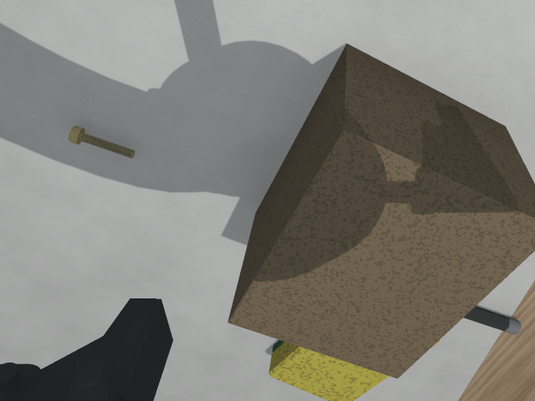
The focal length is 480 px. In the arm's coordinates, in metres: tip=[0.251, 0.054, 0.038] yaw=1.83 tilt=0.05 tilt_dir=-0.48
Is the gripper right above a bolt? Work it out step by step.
Bolt: pixel (80, 136)
Going straight down, the gripper lands at: (368, 144)
Offset right in the image ≈ -0.151 m
Offset up in the image ≈ -0.046 m
Image right, in the arm's axes = (cos(yaw), sin(yaw)) = (cos(1.83), sin(1.83)) = (-0.256, 0.967)
Image up, in the arm's axes = (-sin(yaw), cos(yaw)) = (-0.967, -0.256)
Move = offset right × image right + offset up × image up = -0.151 × (-0.256, 0.967) + (-0.046) × (-0.967, -0.256) = (0.083, -0.134) m
Target = tip + move = (0.251, 0.054) + (0.083, -0.134) = (0.334, -0.080) m
Distance to move = √(0.083² + (-0.134)²) = 0.158 m
Lined up (within 0.02 m)? 0.158 ≥ 0.02, so no
